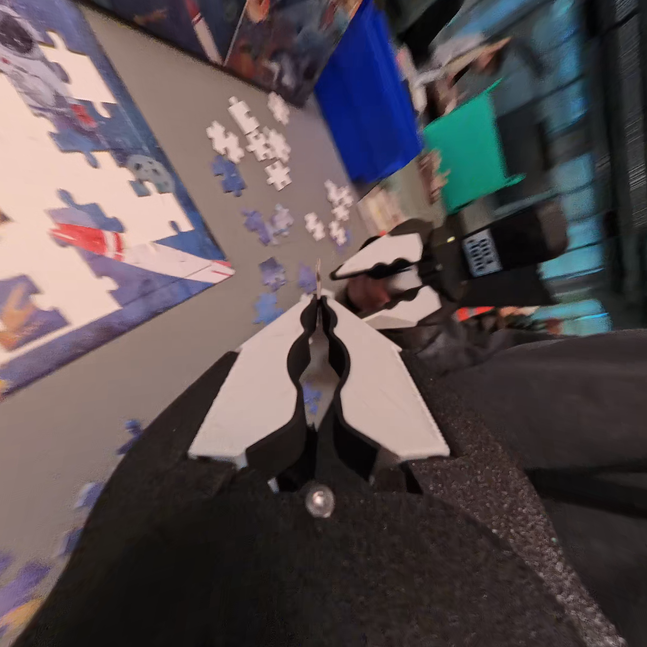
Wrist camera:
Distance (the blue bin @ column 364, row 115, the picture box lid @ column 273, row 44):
6.9 in
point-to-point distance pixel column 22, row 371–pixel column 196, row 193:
6.8 in
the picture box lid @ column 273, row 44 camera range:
11.9 in
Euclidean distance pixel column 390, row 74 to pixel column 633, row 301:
252.2 in
